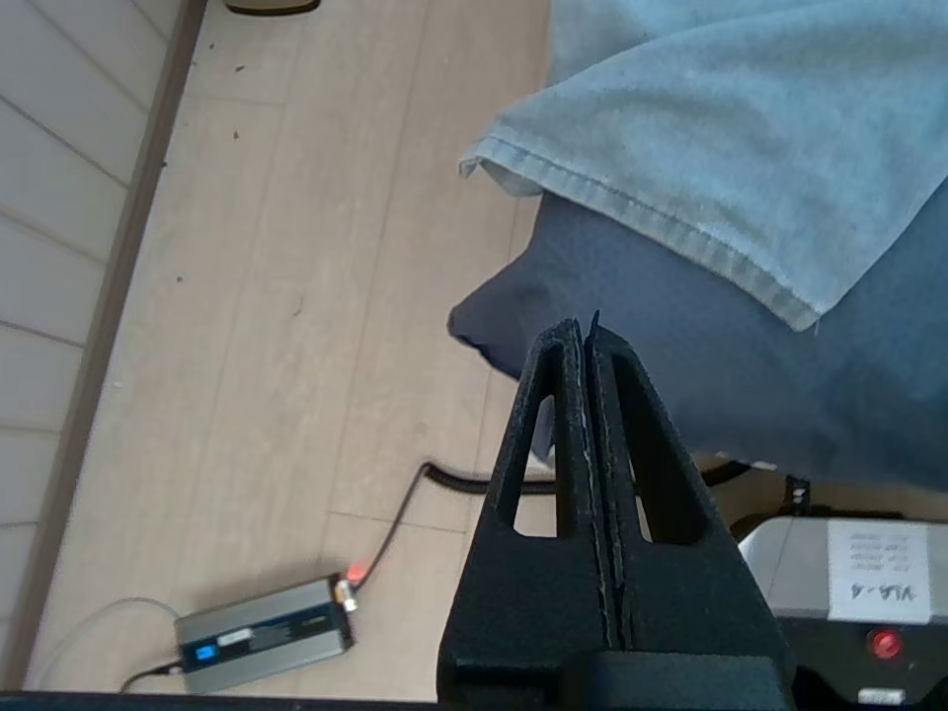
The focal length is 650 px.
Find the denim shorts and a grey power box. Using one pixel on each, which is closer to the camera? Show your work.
Denim shorts: pixel (751, 138), depth ≈ 35.2 cm
Grey power box: pixel (263, 631), depth ≈ 92.6 cm
Compare the depths: 35.2 < 92.6
Closer: denim shorts
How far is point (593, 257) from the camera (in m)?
0.410
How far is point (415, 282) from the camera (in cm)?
111.3
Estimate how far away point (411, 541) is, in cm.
101.0
